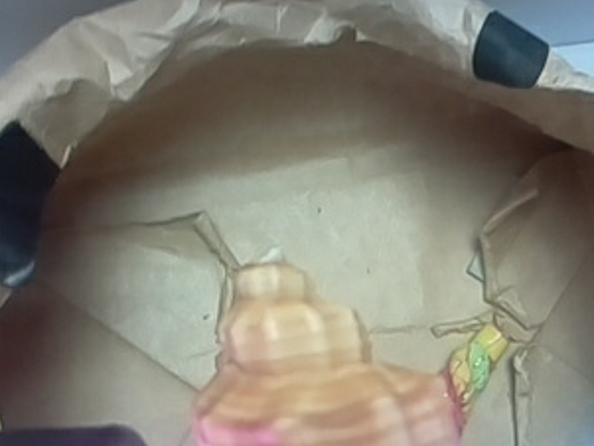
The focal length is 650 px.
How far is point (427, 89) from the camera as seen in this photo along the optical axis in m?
0.262

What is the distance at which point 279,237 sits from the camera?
0.261 metres

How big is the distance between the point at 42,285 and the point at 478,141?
18.4 centimetres

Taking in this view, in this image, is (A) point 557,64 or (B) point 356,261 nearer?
(A) point 557,64

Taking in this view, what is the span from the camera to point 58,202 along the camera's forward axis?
0.849ft

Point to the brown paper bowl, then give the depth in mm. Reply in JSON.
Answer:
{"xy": [245, 52], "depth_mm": 207}

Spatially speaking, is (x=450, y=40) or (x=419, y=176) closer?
(x=450, y=40)

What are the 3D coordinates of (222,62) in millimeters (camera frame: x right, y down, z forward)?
(-24, -51, 210)

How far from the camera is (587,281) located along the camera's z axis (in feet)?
0.856

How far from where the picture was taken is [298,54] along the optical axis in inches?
9.10

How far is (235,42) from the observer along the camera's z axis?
0.631ft

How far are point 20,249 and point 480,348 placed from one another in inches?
6.71

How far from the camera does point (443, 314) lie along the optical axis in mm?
257

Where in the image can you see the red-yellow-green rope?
(480,358)

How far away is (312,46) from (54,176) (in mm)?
86

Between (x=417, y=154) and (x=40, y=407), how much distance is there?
176 millimetres

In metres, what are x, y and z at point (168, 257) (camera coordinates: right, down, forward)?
(-0.050, 0.013, 0.257)

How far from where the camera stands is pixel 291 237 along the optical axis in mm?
261

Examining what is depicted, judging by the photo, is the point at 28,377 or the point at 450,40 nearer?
the point at 450,40
